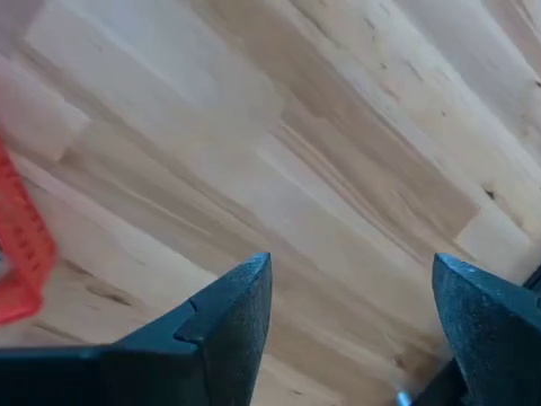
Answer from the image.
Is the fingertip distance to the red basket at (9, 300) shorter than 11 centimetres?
no
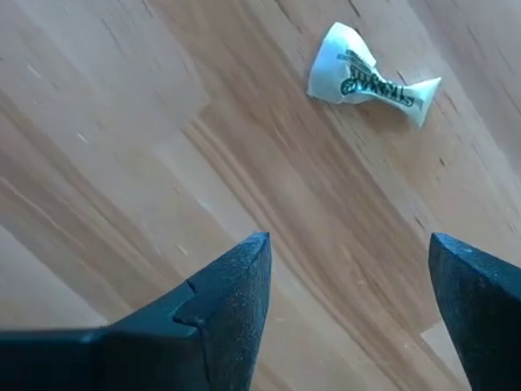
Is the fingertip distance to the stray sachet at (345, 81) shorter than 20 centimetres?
yes
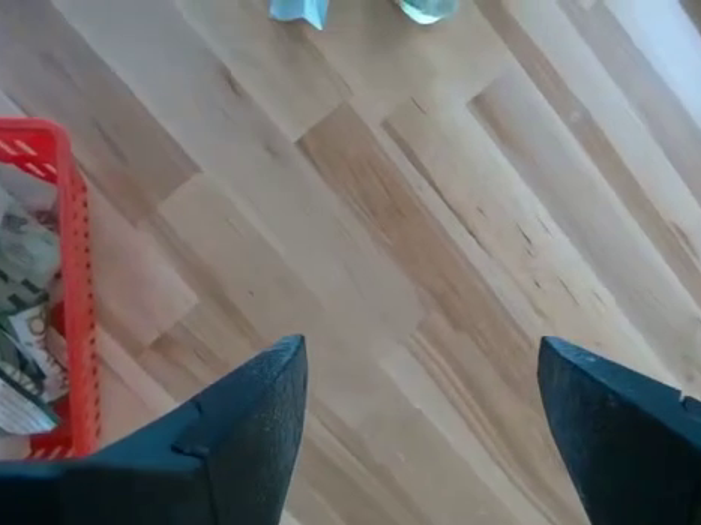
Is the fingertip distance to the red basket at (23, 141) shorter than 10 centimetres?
no
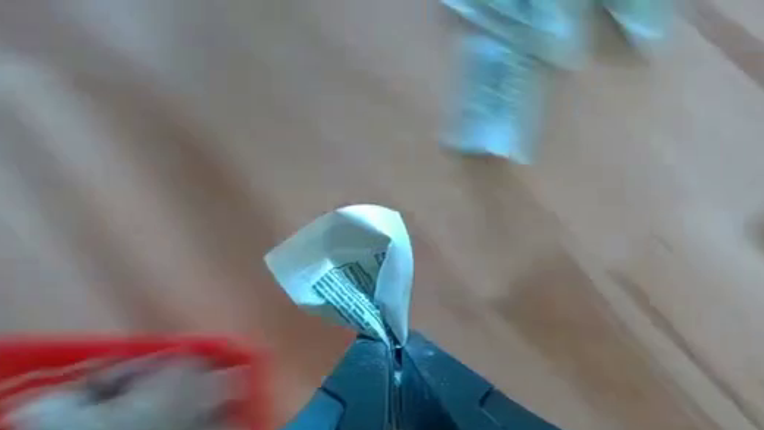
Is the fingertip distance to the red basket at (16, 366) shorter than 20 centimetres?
yes
